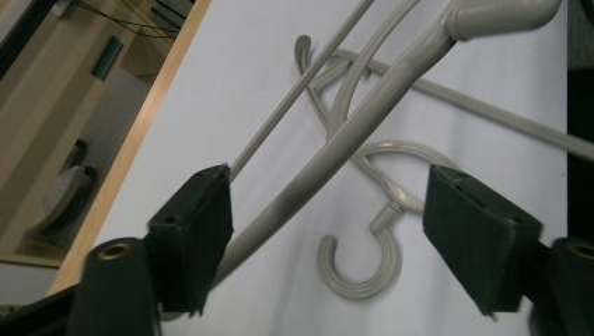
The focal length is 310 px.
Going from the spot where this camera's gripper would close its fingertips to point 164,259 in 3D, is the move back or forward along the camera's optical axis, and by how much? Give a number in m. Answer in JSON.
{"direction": "back", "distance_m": 0.044}

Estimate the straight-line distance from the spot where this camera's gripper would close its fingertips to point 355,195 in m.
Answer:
0.157

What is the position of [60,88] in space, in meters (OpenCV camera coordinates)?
(-0.955, -0.318, 1.216)

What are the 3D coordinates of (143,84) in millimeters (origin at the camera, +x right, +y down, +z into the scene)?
(-950, -511, 1866)

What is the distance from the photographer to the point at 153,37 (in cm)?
153.9

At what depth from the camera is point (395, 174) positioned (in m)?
0.254

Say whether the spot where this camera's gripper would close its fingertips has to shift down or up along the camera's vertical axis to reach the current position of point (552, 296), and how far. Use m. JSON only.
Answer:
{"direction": "down", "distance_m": 0.018}

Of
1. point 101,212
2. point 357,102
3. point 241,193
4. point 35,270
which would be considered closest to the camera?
point 357,102

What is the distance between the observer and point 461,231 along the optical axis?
0.083 meters

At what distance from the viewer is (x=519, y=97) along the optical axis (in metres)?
0.232

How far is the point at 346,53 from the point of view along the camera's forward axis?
32.4cm

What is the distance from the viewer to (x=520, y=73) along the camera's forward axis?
23.9cm

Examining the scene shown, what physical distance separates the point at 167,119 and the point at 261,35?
187 mm

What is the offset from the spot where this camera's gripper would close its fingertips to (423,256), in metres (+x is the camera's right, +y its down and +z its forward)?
(0.082, 0.057, 0.106)

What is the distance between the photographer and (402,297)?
215mm

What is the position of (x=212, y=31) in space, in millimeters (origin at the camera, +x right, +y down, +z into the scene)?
(-142, -226, 504)

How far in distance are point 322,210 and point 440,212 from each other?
7.17 inches

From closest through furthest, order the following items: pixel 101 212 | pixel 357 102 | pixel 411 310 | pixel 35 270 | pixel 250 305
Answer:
pixel 411 310 → pixel 250 305 → pixel 357 102 → pixel 101 212 → pixel 35 270

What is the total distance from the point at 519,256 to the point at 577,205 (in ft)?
0.587

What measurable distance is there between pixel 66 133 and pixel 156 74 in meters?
0.737

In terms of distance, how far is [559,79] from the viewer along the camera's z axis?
0.223 m

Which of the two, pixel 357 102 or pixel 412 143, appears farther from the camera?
pixel 357 102

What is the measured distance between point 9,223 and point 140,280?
4.886 feet

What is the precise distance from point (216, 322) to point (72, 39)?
1.447 m

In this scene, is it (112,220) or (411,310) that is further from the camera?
(112,220)

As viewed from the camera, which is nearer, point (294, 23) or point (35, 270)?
point (294, 23)

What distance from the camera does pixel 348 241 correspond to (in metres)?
0.251
